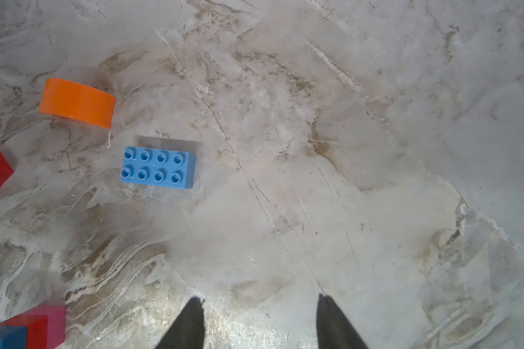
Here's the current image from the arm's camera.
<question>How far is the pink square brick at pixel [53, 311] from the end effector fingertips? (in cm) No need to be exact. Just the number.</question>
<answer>27</answer>
